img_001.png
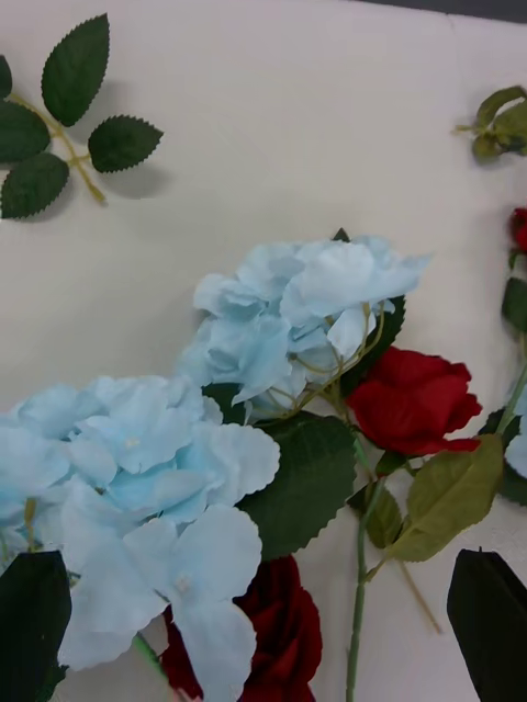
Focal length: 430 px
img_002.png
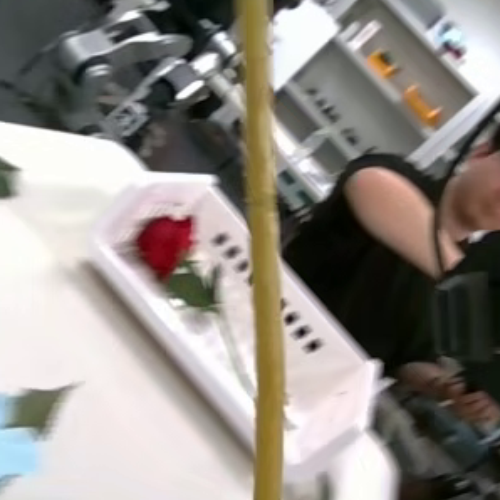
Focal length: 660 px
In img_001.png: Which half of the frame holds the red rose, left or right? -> right
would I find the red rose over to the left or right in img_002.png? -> left
